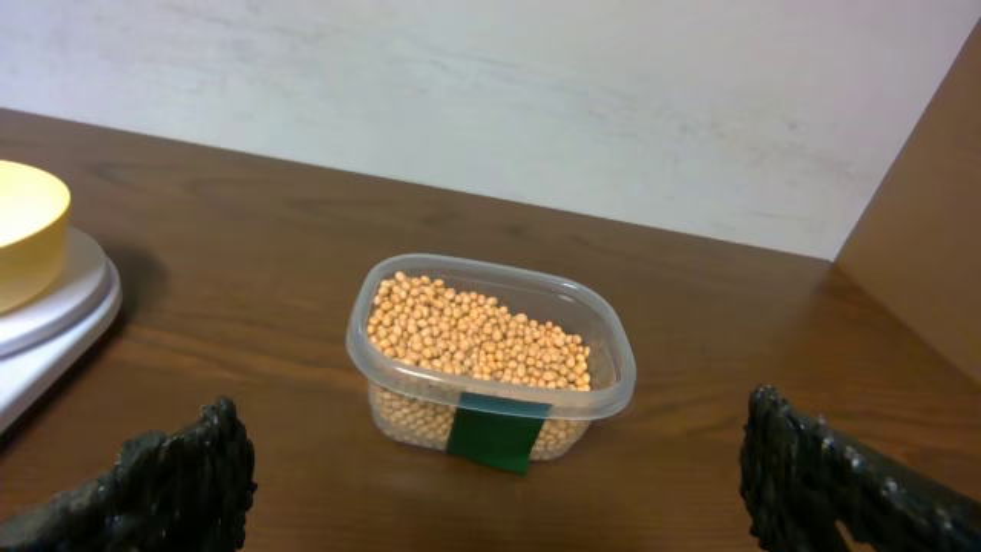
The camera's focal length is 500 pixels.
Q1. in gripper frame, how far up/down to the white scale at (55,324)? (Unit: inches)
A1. Move the gripper 2.5 inches down.

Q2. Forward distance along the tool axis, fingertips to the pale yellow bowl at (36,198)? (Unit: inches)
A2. 7.9 inches in the pointing direction.

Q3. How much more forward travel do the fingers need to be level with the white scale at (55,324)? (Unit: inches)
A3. Roughly 6.2 inches ahead of the tips.

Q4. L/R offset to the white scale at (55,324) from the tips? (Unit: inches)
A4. Close to 9.2 inches left.

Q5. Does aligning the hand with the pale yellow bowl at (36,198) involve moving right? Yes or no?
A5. no

